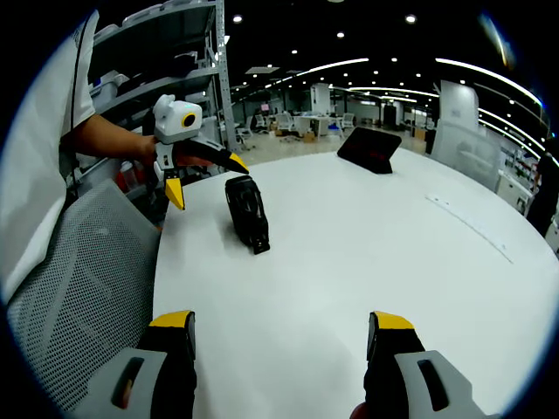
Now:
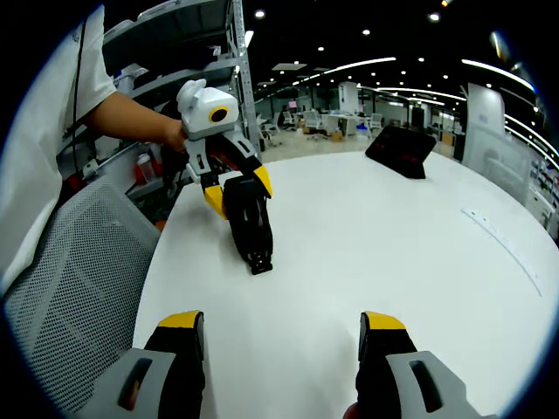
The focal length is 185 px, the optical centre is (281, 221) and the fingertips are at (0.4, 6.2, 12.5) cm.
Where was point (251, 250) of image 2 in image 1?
[251, 234]
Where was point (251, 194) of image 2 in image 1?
[250, 189]
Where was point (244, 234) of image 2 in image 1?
[247, 223]
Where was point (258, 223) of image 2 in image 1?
[257, 212]
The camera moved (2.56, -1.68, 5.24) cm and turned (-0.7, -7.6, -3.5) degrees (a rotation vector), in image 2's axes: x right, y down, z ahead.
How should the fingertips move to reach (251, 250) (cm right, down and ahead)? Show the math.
In image 1: (251, 234)
Lens distortion: small
With the camera's turn undone = (251, 234) rotated by (0.7, 7.6, 3.5) degrees = (275, 230)
Disparity in x = 275 - 251 = 24 px
Pixels from centre = 275 - 281 = -6 px
Depth = (focal length * move right - pixels from centre * move ahead) / disparity = (185 * 2.56 - (-6) * 5.24) / 24 = (473.6 - (-31.44)) / 24 = 505.04 / 24 = 21.0 cm
Right of the camera ~ -3.6 cm
Down from the camera ~ 3.3 cm
From the fingertips = (right, down, depth) - fingertips = (-3.6, 3.3, 21.0) - (0.4, 6.2, 12.5) = (-4.0, -2.9, 8.5) cm
If I closed now, would that point be between the fingertips? no
